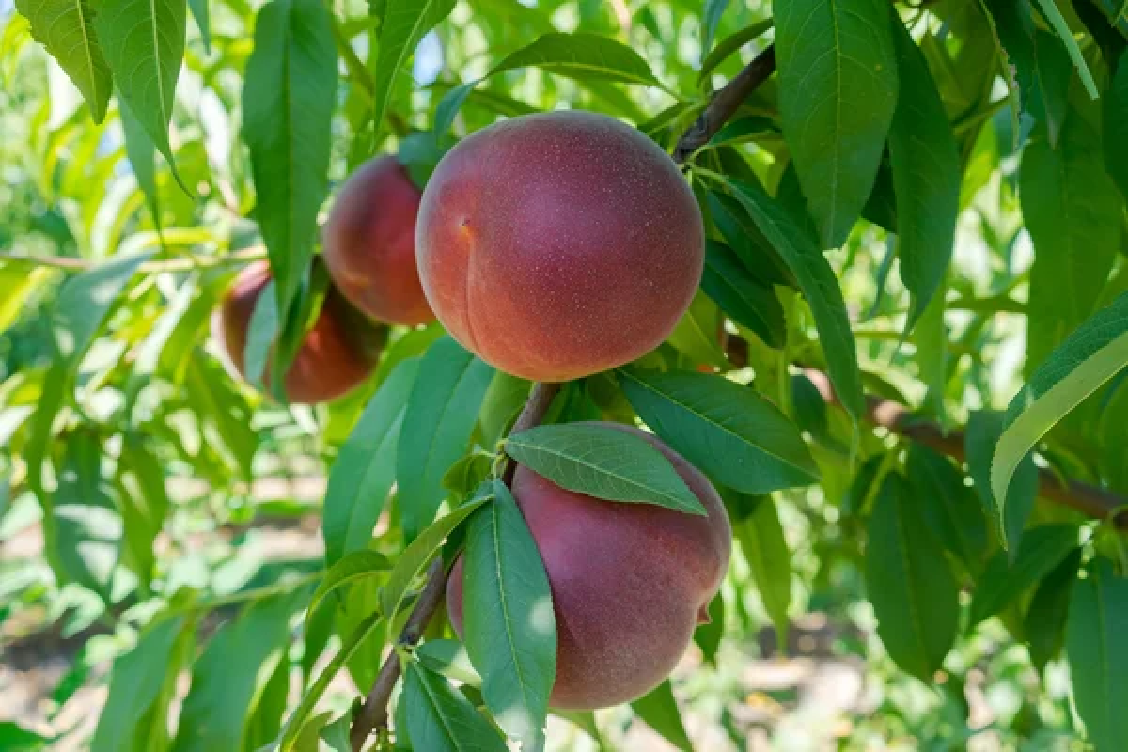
The narrow green leaf @ (924, 177): less than 0.2 m from camera? (Y/N)
N
The ripe peach @ (559, 243): more than 1 m from the lens or not? (Y/N)
N
Along the viewing direction, how far away is pixel (922, 250)?
I'd estimate 0.452 m.
What is the depth value of pixel (277, 213)?
Around 0.480 m.
Let me know the depth of pixel (529, 519).
The camera is 0.436 m from pixel (529, 519).
What's the z-distance of pixel (630, 343) from the camera?
Looks like 0.438 m.
I'm wondering how far the ripe peach @ (559, 243) is from pixel (630, 343).
Best guess: 0.036 m.
